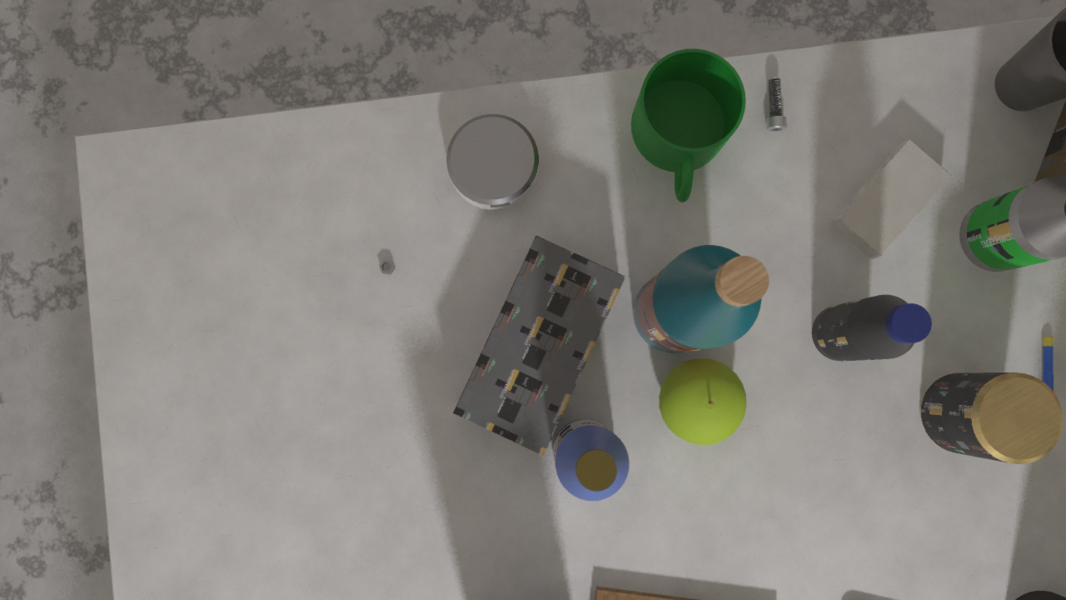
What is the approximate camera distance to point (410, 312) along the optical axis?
0.87 m

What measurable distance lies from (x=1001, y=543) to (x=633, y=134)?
508 mm

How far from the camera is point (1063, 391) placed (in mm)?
858

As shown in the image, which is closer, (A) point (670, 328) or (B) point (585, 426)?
(A) point (670, 328)

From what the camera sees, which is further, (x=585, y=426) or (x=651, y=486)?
(x=651, y=486)

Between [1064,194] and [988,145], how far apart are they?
0.15 m

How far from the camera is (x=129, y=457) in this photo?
2.819 ft

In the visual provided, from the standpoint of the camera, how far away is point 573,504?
2.798ft

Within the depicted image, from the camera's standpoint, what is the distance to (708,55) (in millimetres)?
804

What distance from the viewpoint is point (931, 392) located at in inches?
33.16

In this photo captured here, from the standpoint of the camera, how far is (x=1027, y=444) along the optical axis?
0.75 m

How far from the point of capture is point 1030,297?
865mm

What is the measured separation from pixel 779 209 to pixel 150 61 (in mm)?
1280

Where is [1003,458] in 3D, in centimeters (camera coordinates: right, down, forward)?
(38.1, 12.9, 74.7)

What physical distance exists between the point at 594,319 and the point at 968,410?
31.7cm

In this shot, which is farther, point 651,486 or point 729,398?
point 651,486

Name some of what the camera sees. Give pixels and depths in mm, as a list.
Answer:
- mug (687, 113): 878 mm
- box (539, 345): 803 mm

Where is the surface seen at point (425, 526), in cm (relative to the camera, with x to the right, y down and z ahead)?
(-10.0, 20.9, 85.2)
